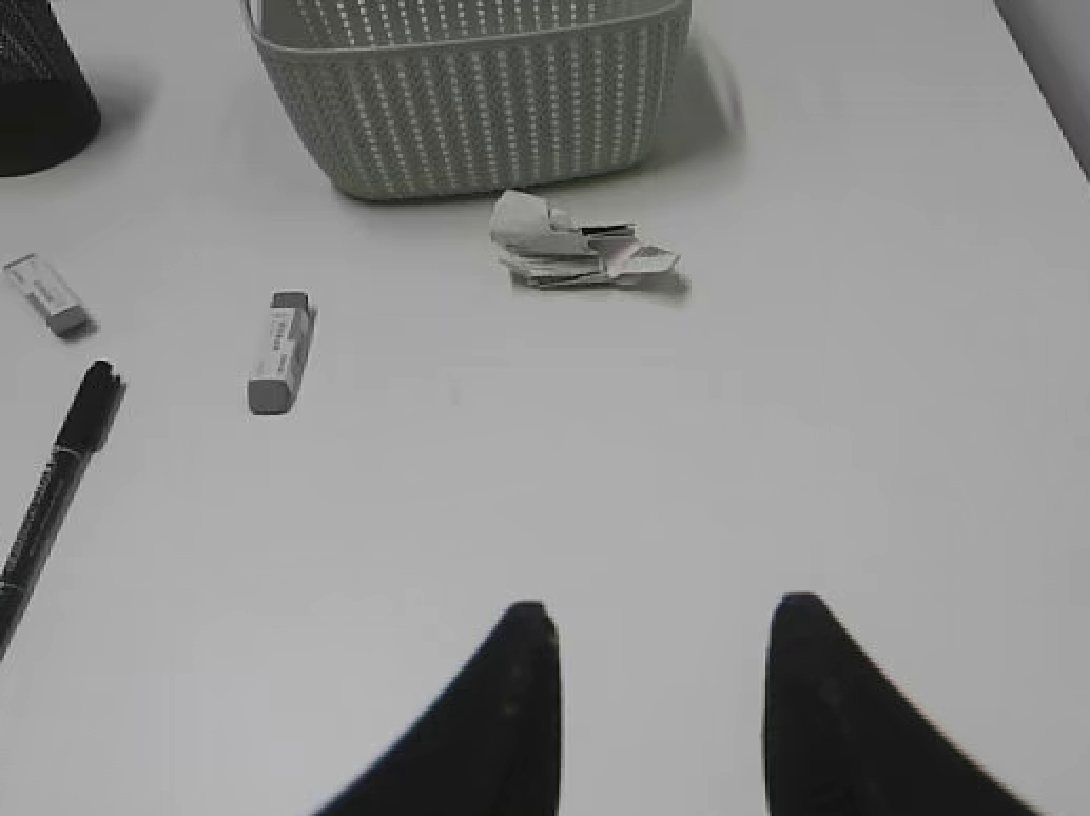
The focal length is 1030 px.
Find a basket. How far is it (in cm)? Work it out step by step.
Position in the image: (466, 95)
Edges: (281, 101), (665, 101)
Apparent span = 665 - 281 = 384 px
Real span ≈ 17.9 cm
Depth = focal length * real span / apparent span = 1030 * 17.9 / 384 = 48.0 cm
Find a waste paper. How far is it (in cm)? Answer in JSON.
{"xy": [574, 241], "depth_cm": 48.0}
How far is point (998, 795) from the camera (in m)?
0.080
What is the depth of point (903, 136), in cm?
56.7
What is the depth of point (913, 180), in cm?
54.4
